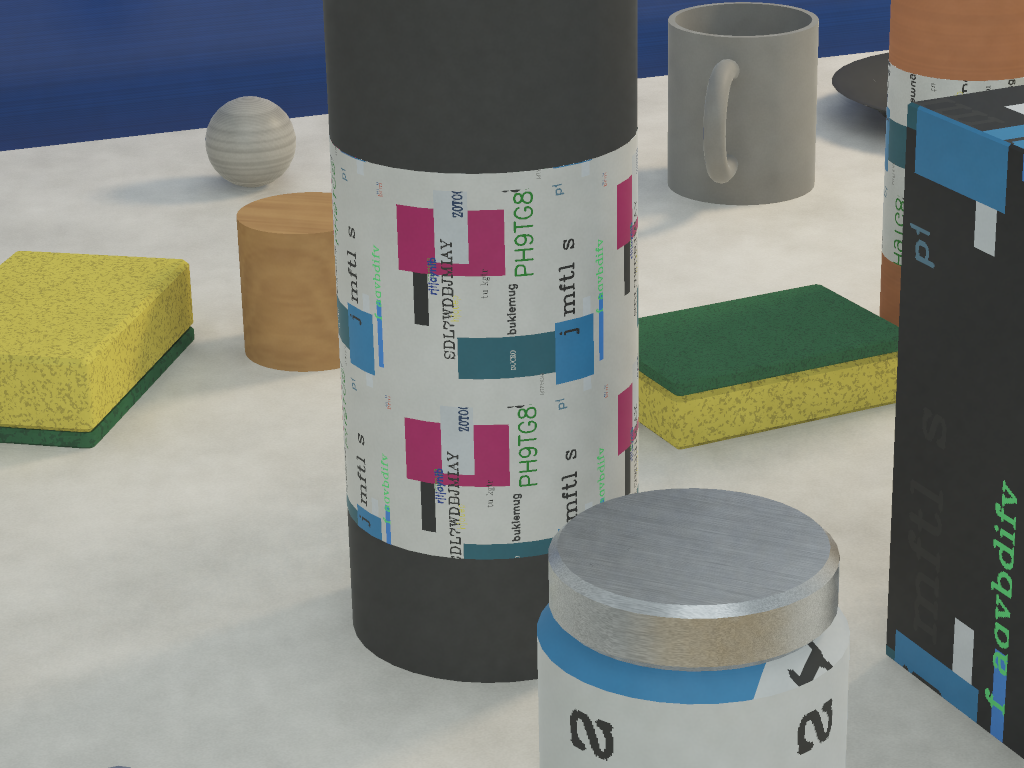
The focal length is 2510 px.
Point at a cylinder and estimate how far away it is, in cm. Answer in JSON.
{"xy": [289, 282], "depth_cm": 95.6}
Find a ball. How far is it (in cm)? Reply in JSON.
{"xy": [250, 141], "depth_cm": 116.7}
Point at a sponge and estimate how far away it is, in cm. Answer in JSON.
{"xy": [85, 341], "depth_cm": 90.7}
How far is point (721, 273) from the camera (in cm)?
106.6
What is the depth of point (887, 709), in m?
0.715
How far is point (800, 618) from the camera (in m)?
0.513
